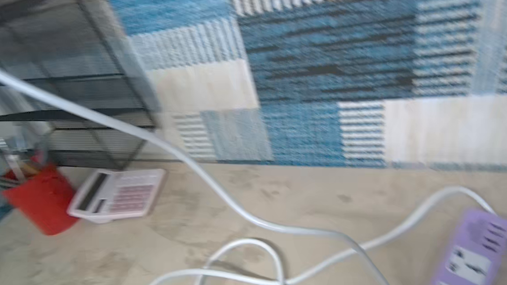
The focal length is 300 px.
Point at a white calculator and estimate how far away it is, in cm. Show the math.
Pixel: (113, 195)
Endpoints: (74, 196), (156, 196)
Span in the image = 156 - 74 = 82 px
True span ≈ 15.8 cm
Depth = focal length · true span / span in the image = 300 · 15.8 / 82 = 57.8 cm
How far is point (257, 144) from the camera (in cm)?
59.8
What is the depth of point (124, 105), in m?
0.62
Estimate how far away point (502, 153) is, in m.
0.45
